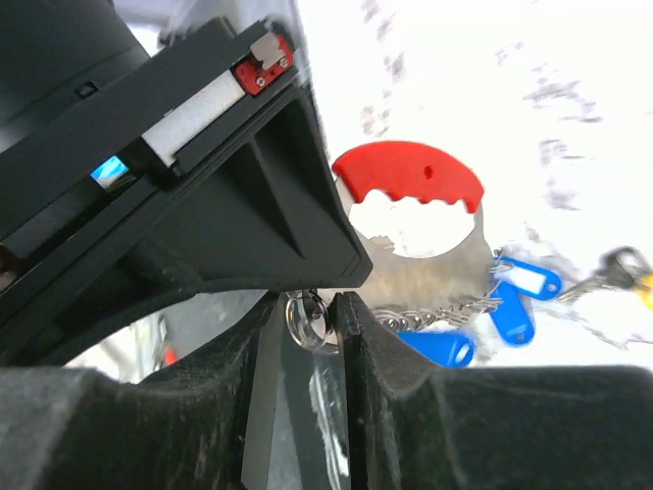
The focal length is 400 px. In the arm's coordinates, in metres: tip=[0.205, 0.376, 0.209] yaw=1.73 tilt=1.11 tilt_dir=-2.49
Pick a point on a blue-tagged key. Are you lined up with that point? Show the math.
Blue-tagged key: at (534, 281)
Spot straight below the gripper: (309, 296)
Gap right in the image ≈ 0.027 m
Gap up in the image ≈ -0.002 m
Image right, in the arm's axes = (cos(yaw), sin(yaw)) = (cos(1.73), sin(1.73)) = (-0.159, 0.987)
Image up, in the arm's axes = (-sin(yaw), cos(yaw)) = (-0.987, -0.159)
Move = gap right × image right + gap up × image up = 0.027 × (-0.159, 0.987) + (-0.002) × (-0.987, -0.159) = (-0.002, 0.027) m
New position = tip + move = (0.205, 0.376) + (-0.002, 0.027) = (0.203, 0.403) m
Distance to move = √((-0.002)² + 0.027²) = 0.027 m
Lined up (within 0.02 m)? 0.027 ≥ 0.02, so no
